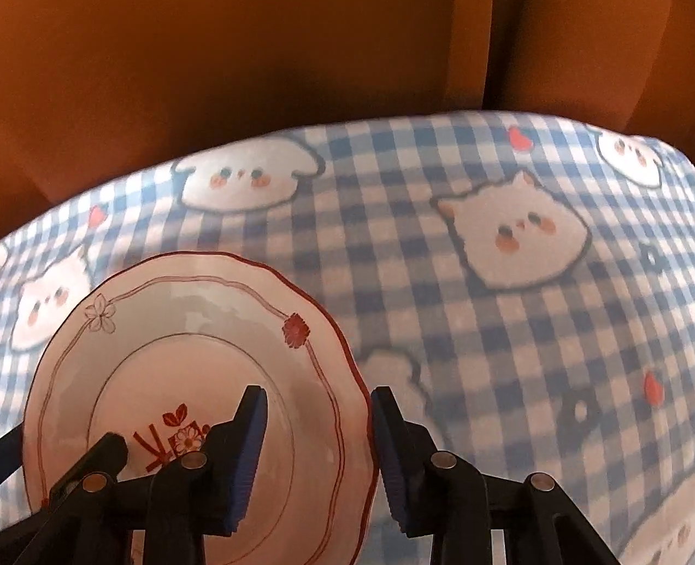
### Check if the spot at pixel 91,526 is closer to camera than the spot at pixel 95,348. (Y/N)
Y

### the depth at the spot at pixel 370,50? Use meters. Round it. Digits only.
0.18

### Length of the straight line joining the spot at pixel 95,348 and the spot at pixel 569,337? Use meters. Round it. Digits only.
0.24

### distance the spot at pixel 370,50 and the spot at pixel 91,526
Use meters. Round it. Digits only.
0.26

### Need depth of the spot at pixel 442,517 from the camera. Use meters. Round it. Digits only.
0.06

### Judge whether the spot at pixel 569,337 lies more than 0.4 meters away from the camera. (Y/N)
N

